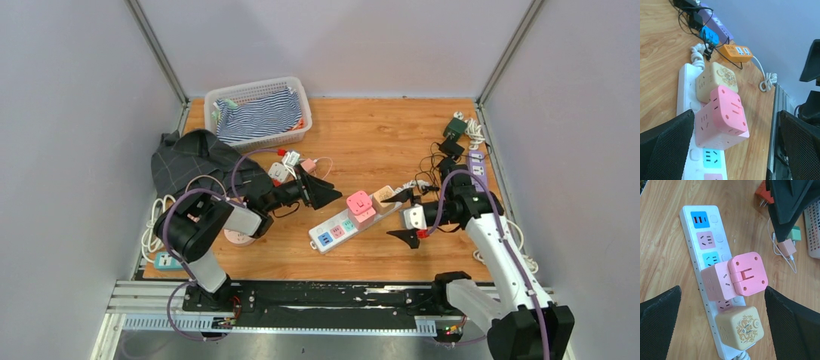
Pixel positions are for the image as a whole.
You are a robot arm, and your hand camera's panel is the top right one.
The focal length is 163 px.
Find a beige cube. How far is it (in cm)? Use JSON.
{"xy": [719, 80], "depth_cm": 27.3}
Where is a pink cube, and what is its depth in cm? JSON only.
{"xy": [723, 116], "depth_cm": 19.6}
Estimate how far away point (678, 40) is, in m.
0.403
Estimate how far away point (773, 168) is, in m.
0.401
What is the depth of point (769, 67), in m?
0.727
